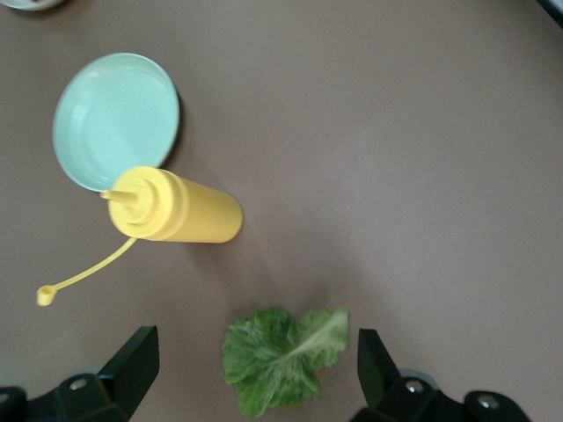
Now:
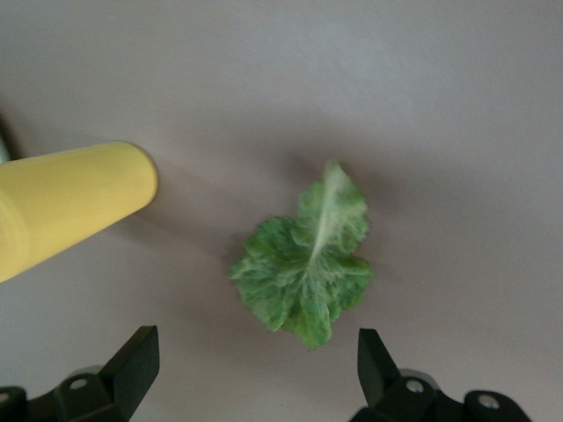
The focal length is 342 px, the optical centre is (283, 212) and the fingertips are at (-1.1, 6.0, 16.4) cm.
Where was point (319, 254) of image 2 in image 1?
[295, 355]
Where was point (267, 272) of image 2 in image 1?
[255, 340]
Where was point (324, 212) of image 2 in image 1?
[318, 332]
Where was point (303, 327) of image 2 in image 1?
[246, 395]
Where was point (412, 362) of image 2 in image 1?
out of view
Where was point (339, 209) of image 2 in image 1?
[329, 338]
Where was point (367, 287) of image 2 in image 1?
[306, 401]
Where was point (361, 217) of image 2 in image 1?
[337, 353]
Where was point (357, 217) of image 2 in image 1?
[334, 351]
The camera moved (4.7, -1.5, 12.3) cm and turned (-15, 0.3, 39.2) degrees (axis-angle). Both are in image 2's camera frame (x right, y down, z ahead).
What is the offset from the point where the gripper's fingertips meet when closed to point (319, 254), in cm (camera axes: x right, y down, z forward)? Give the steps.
Match in image 1: (295, 355)
Lens distortion: small, but the parallax is too slight for a reliable depth
Estimated depth ≈ 28.3 cm
Right of the camera = (x − centre x) × depth / focal length = (319 − 283) × 28.3 / 342 = 3.0 cm
Down from the camera = (y − centre y) × depth / focal length = (254 − 212) × 28.3 / 342 = 3.5 cm
Offset = (right, down, depth) − fingertips = (3.0, 3.5, 28.3) − (-1.1, 6.0, 16.4) = (4.1, -2.5, 11.9) cm
Would the fingertips close on that exact spot? no
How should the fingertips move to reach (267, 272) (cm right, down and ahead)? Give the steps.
Match in image 1: (255, 340)
Lens distortion: small
With the camera's turn undone = (255, 340) rotated by (15, -0.3, -39.2) degrees = (309, 242)
Disparity in x = 309 − 267 = 42 px
Pixels from centre = 309 − 283 = 26 px
Depth = (focal length × move right − pixels from centre × move ahead) / disparity = (342 × 4.7 − 26 × 12.3) / 42 = (1607.4 − 319.8) / 42 = 1287.6 / 42 = 30.7 cm
Right of the camera = (x − centre x) × depth / focal length = (267 − 283) × 30.7 / 342 = -1.4 cm
Down from the camera = (y − centre y) × depth / focal length = (272 − 212) × 30.7 / 342 = 5.4 cm
Offset = (right, down, depth) − fingertips = (-1.4, 5.4, 30.7) − (-1.1, 6.0, 16.4) = (-0.3, -0.6, 14.3) cm
Would the fingertips close on that exact spot? no
